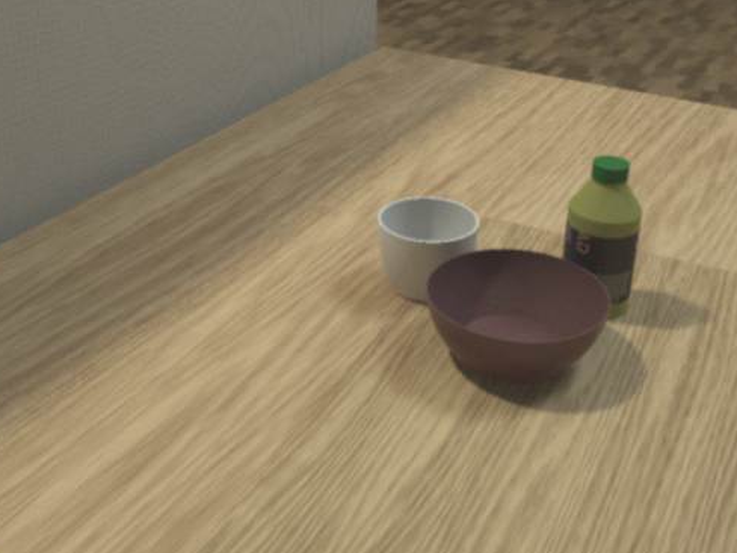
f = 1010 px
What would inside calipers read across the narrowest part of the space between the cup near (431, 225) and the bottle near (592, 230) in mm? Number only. 74
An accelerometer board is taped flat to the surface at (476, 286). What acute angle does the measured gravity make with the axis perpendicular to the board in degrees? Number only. 63
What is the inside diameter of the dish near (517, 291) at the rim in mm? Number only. 141
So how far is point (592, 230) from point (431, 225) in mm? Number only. 163
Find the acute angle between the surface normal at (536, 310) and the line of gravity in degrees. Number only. 53
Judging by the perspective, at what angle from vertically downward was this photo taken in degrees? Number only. 60
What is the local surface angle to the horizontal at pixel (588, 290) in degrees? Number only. 76
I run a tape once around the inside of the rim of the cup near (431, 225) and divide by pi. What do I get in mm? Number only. 84
